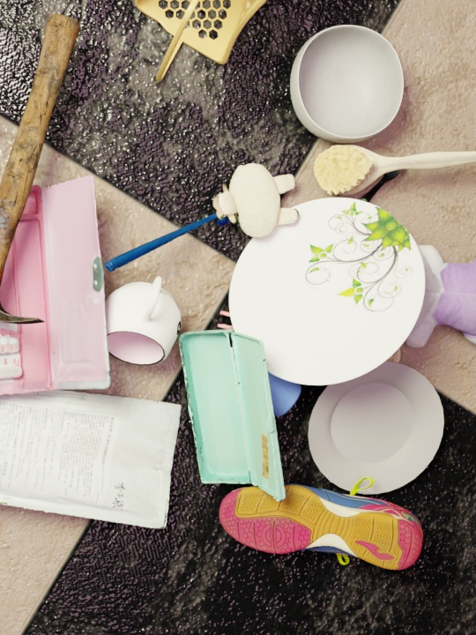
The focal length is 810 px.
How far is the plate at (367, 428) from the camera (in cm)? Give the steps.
Opposite edges: (307, 428), (444, 428)
Physical size across the view ≈ 17.0 cm
Size in the image = 444 - 307 = 137 px
Distance from the camera = focal length × physical size / size in the image = 810 × 17.0 / 137 = 100.5 cm
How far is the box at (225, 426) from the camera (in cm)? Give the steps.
Opposite edges: (220, 330), (241, 484)
Physical size across the view ≈ 17.7 cm
Size in the image = √((241 - 220)² + (484 - 330)²) = 155 px
Distance from the camera = focal length × physical size / size in the image = 810 × 17.7 / 155 = 92.5 cm
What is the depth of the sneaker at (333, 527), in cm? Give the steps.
Opposite edges: (219, 509), (423, 537)
Physical size across the view ≈ 24.9 cm
Size in the image = √((423 - 219)² + (537 - 509)²) = 206 px
Distance from the camera = focal length × physical size / size in the image = 810 × 24.9 / 206 = 97.9 cm
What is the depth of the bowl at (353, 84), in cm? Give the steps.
Opposite edges: (347, 25), (347, 143)
Physical size across the view ≈ 14.0 cm
Size in the image = 143 - 25 = 118 px
Distance from the camera = focal length × physical size / size in the image = 810 × 14.0 / 118 = 96.1 cm
